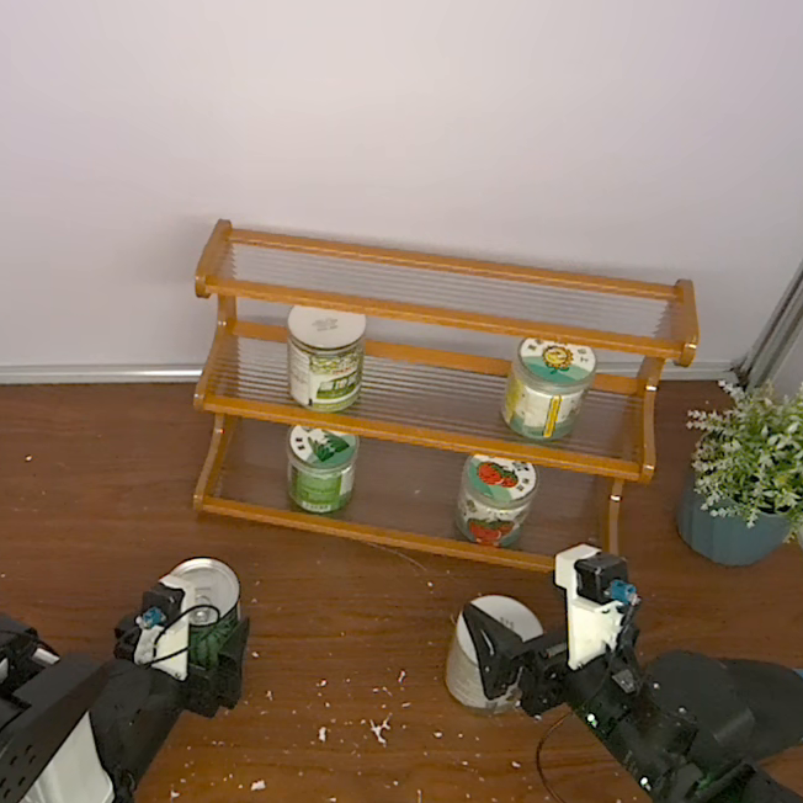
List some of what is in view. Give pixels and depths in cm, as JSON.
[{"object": "white green seed can", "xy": [325, 344], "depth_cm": 91.9}, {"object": "yellow green lidded seed jar", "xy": [549, 387], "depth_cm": 90.4}, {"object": "strawberry seed can", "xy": [493, 510], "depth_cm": 98.7}, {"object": "wooden three-tier shelf", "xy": [445, 407], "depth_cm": 99.0}, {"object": "green seed can", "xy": [322, 463], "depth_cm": 101.1}, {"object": "potted green plant", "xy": [764, 469], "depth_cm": 90.2}]
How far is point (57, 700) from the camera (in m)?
0.547
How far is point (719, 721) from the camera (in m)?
0.587
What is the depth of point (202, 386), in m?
0.993
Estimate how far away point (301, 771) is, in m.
0.884
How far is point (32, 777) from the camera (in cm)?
54.5
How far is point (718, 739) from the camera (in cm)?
57.9
